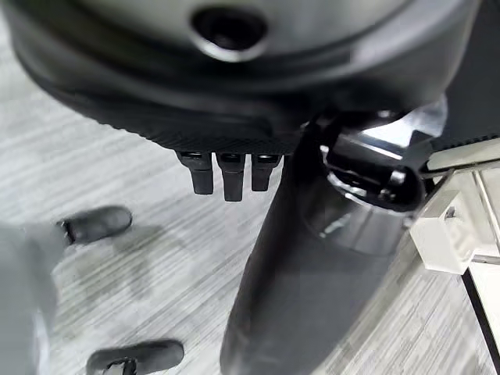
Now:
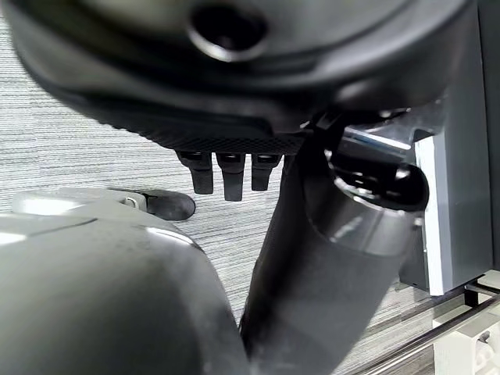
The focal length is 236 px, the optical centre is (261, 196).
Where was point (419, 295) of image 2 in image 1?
hidden
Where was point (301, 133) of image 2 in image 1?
on the gripper
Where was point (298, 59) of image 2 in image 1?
on the gripper
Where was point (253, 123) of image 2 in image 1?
on the gripper
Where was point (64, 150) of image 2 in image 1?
out of view
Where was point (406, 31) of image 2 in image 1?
on the gripper
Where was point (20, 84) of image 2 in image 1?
out of view
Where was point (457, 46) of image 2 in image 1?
on the gripper
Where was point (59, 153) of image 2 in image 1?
out of view
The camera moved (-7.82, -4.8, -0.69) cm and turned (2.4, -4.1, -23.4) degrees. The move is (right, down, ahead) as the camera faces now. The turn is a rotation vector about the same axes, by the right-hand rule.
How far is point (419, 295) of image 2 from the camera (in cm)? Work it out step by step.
Same point in image 1: hidden, so can't triangulate
Estimated depth ≈ 93.9 cm
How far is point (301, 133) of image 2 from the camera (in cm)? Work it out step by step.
Same point in image 1: it moves with the camera, so can't triangulate
Estimated depth ≈ 7.5 cm
